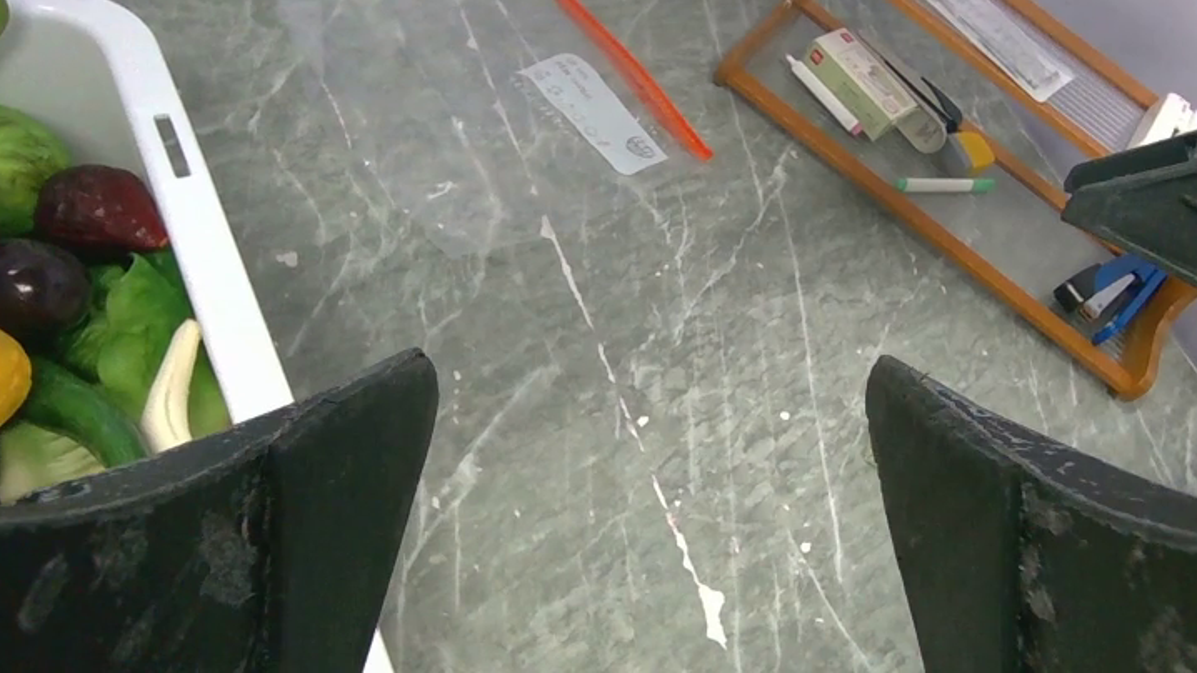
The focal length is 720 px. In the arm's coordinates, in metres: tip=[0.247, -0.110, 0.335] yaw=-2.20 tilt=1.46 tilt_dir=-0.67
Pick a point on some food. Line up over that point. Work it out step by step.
Food: pixel (27, 274)
Spot straight below the gripper: (472, 596)
Offset right in the image ≈ -0.207 m
Offset up in the image ≈ 0.087 m
Image right, in the arm's axes = (cos(yaw), sin(yaw)) = (cos(-2.20), sin(-2.20)) = (-0.589, -0.808)
Image up, in the arm's axes = (-sin(yaw), cos(yaw)) = (0.808, -0.589)
Move = offset right * image right + offset up * image up = -0.207 * (-0.589, -0.808) + 0.087 * (0.808, -0.589) = (0.192, 0.116) m
Target = tip + move = (0.247, -0.110) + (0.192, 0.116) = (0.439, 0.006) m
Distance to move = sqrt(0.192^2 + 0.116^2) = 0.224 m
Lined up already (within 0.02 m)? 0.224 >= 0.02, so no
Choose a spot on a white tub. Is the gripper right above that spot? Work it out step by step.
White tub: pixel (72, 65)
Spot straight below the gripper: (472, 596)
Offset right in the image ≈ -0.246 m
Offset up in the image ≈ 0.213 m
Image right, in the arm's axes = (cos(yaw), sin(yaw)) = (cos(-2.20), sin(-2.20)) = (-0.589, -0.808)
Image up, in the arm's axes = (-sin(yaw), cos(yaw)) = (0.808, -0.589)
Move = offset right * image right + offset up * image up = -0.246 * (-0.589, -0.808) + 0.213 * (0.808, -0.589) = (0.317, 0.073) m
Target = tip + move = (0.247, -0.110) + (0.317, 0.073) = (0.564, -0.037) m
Distance to move = sqrt(0.317^2 + 0.073^2) = 0.325 m
Lined up (within 0.02 m)? 0.325 >= 0.02, so no
